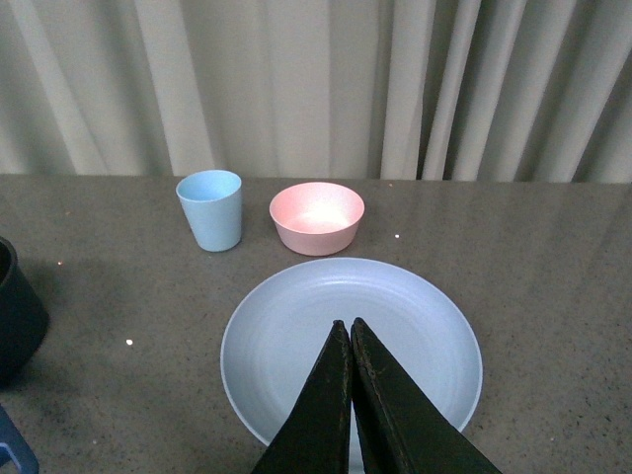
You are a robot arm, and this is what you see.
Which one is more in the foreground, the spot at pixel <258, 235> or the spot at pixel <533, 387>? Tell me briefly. The spot at pixel <533, 387> sits closer.
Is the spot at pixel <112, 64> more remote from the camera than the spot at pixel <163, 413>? yes
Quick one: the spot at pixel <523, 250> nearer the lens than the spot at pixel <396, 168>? yes
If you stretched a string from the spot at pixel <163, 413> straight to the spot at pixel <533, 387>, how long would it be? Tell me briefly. Around 31 centimetres.
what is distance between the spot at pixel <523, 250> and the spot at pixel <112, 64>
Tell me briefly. Estimated: 62 centimetres.
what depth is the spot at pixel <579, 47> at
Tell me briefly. Maybe 54 centimetres.
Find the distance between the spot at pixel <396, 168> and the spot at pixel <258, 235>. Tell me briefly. Straight line: 26 centimetres.
